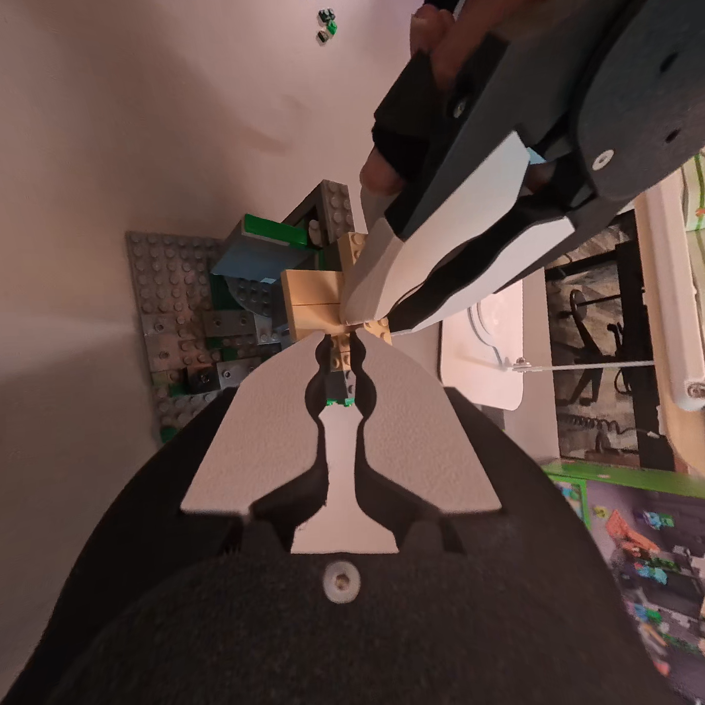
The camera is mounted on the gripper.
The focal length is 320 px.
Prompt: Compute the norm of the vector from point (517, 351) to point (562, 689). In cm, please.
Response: 43.3 centimetres.

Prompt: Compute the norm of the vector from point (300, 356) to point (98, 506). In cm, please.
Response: 14.4 centimetres.

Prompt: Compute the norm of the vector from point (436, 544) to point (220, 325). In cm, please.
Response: 17.9 centimetres.

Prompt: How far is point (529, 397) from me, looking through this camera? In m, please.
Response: 0.445 metres.

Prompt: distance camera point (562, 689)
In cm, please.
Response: 4.0 centimetres.

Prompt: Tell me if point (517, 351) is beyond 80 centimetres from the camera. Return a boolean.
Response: False

